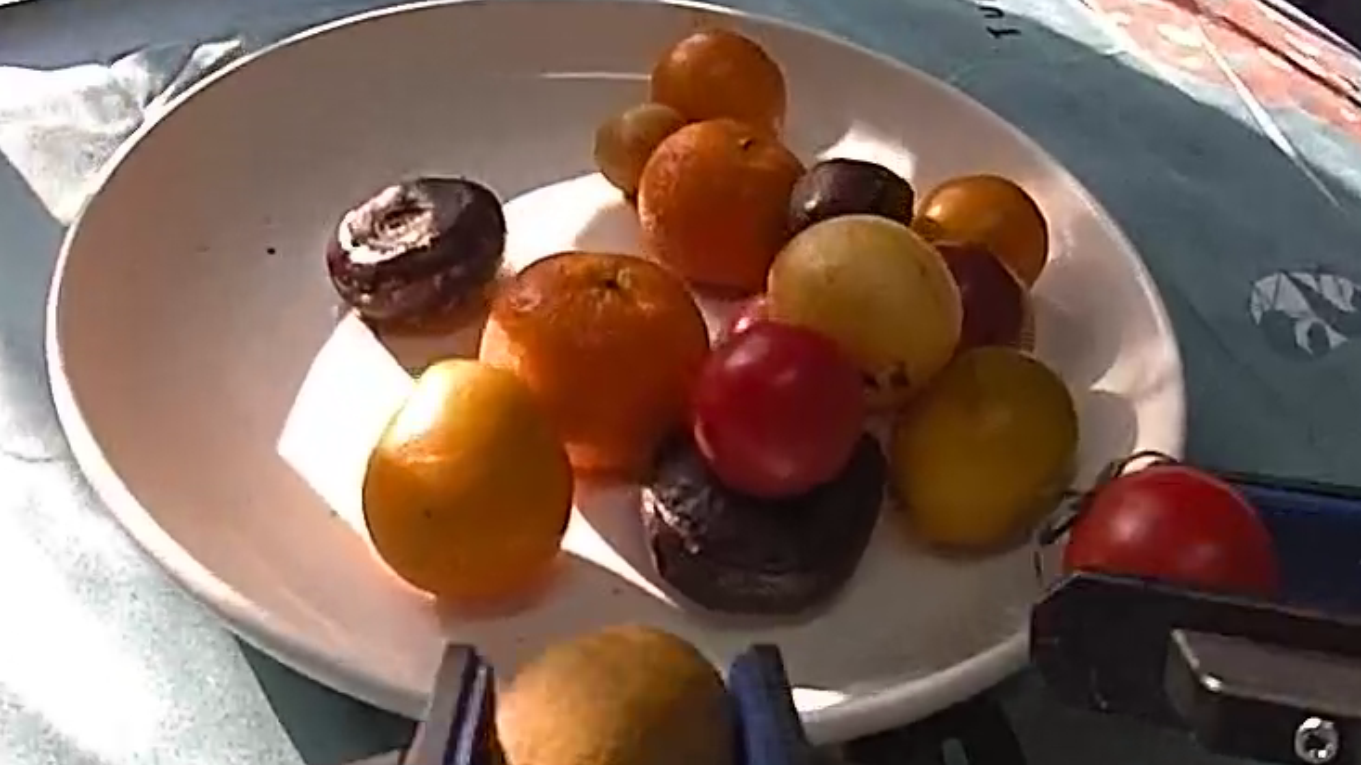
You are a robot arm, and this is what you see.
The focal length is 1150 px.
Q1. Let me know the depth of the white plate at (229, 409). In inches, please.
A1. 9.4

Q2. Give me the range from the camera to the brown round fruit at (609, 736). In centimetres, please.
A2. 10.6

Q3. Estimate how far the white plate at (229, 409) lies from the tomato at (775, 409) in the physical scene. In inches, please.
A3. 4.7

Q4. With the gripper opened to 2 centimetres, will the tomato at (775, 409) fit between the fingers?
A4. No

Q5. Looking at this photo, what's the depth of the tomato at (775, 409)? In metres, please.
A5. 0.191

